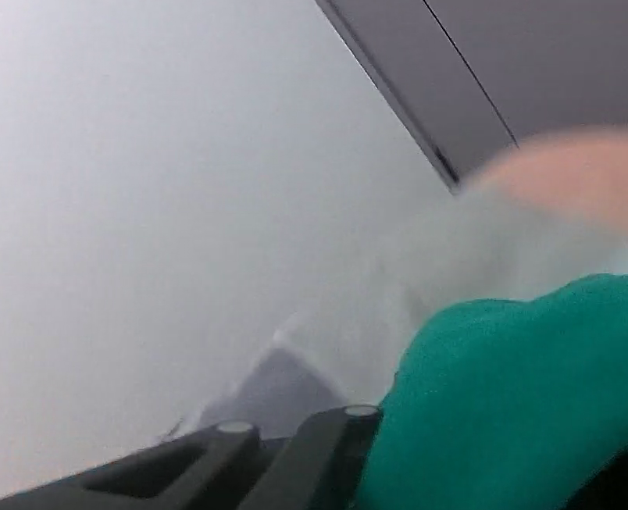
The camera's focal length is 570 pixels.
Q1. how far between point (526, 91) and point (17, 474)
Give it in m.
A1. ~1.57 m

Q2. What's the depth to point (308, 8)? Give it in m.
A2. ~1.44 m

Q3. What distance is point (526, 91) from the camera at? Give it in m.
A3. ~1.09 m

